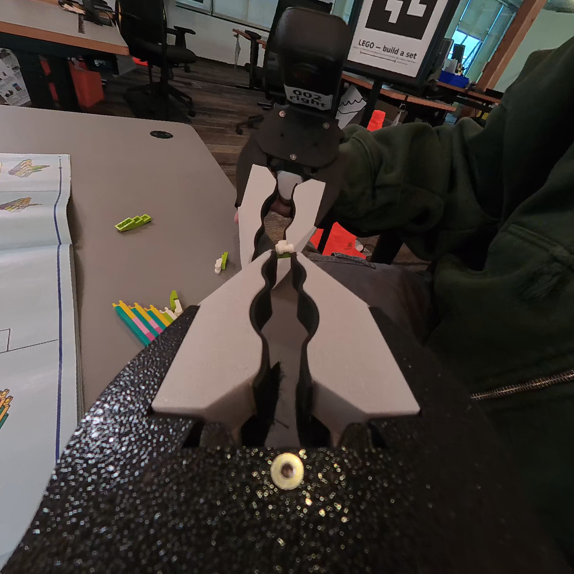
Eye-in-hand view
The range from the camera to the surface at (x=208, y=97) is 352.4 cm.
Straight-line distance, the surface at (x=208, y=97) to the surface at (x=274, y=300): 426.5 cm.
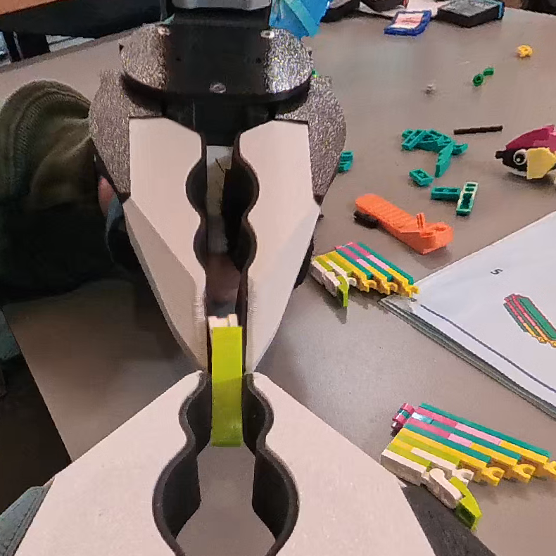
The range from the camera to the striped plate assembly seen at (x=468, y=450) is 19.9 cm.
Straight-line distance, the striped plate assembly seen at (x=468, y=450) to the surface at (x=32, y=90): 26.2 cm.
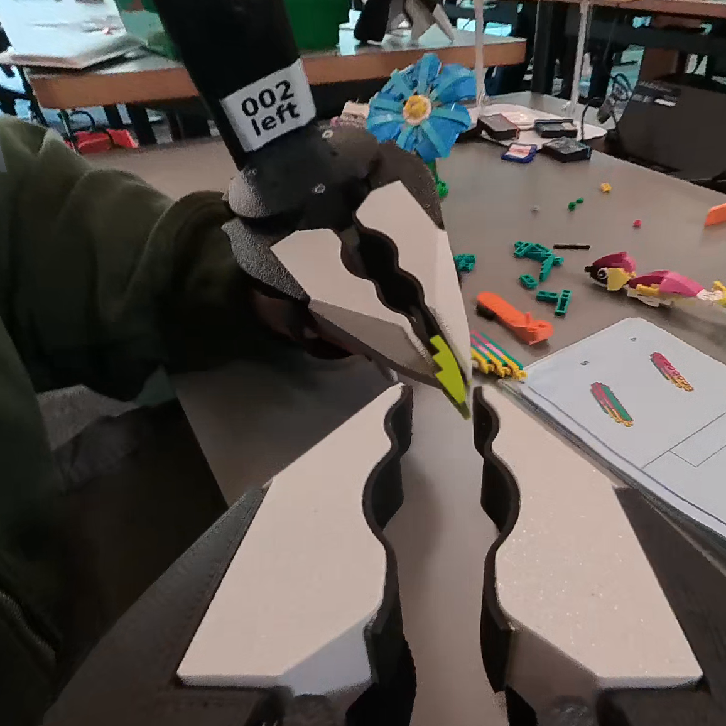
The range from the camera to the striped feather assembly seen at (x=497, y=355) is 30.8 cm.
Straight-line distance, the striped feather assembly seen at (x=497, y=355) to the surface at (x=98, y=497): 28.0 cm.
